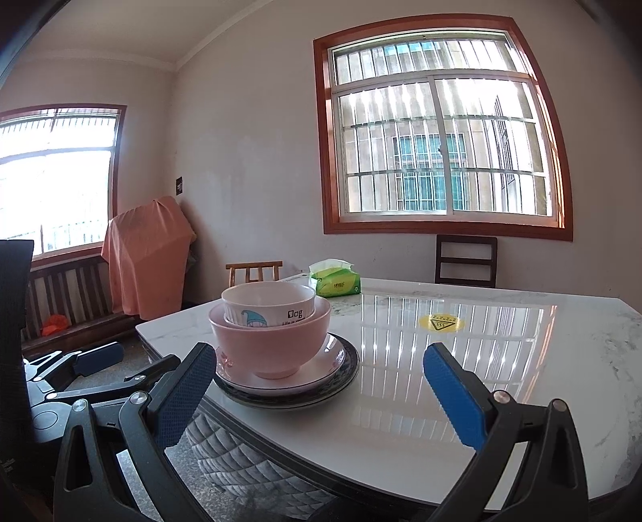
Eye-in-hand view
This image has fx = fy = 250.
Question: Does the camera see pixel (x=319, y=369) from a shorter distance than pixel (x=318, y=258)?
Answer: yes

Question: Looking at this photo, what's the depth of the yellow warning sticker at (x=437, y=322)?
Answer: 45.7 cm

Question: From the camera's point of view, is pixel (x=405, y=296) or pixel (x=302, y=136) farther away?
Answer: pixel (x=302, y=136)

Question: Measure the straight-line distance from pixel (x=235, y=313) to pixel (x=114, y=288).
Answer: 244.9 cm

Question: what depth is the green tissue pack at (x=335, y=282) at
Answer: 67.4 cm

Question: What's the z-distance of pixel (x=477, y=311) from the camera?
Answer: 48.7 cm

Question: Which is further off, pixel (x=235, y=313) or pixel (x=114, y=288)?
Answer: pixel (x=114, y=288)

Question: Tell me the distance between the green tissue pack at (x=335, y=282) and pixel (x=405, y=296).
Answer: 19.8 cm

